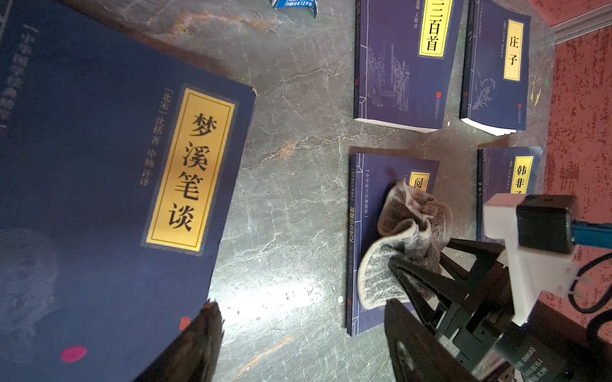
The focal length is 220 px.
Q1. If this photo were rotated a quarter turn anticlockwise, which part would the dark blue book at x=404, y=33 end up in, bottom or top?
A1. top

Q2. If the camera were rotated 180 degrees about its viewing axis, would the dark blue book appear to the left of the gripper?
A2. yes

